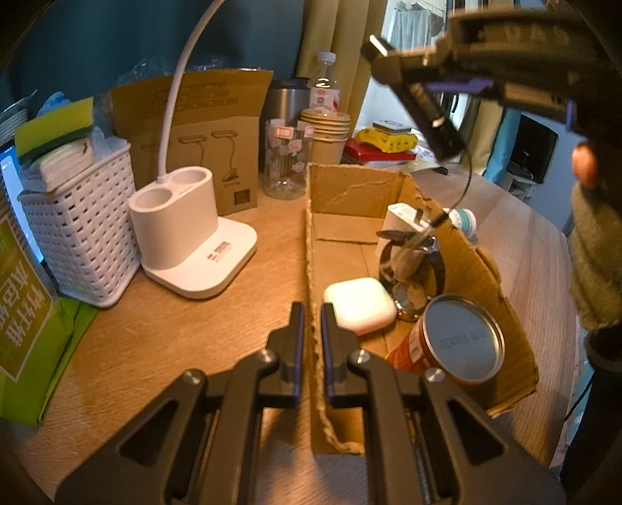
[INFO] farther from viewpoint the spot at <335, 385> vs the table at <187, 342>: the table at <187, 342>
[INFO] farther from viewpoint the charger at <404, 222> vs the earbud case at <360, 305>: the charger
[INFO] farther from viewpoint the watch at <411, 267> vs the can at <455, 346>: the watch
[INFO] farther from viewpoint the cardboard box at <481, 272> vs the spot at <221, 251>: the spot at <221, 251>
